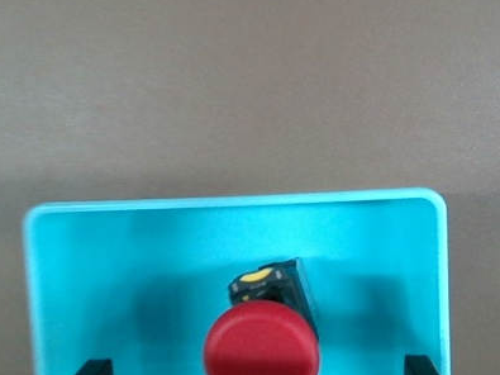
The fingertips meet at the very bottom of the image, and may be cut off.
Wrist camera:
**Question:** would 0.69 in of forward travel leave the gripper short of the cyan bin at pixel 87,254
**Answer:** Yes.

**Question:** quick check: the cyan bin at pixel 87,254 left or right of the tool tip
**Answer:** Left.

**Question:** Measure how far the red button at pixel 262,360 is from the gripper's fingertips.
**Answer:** 0.6 cm.

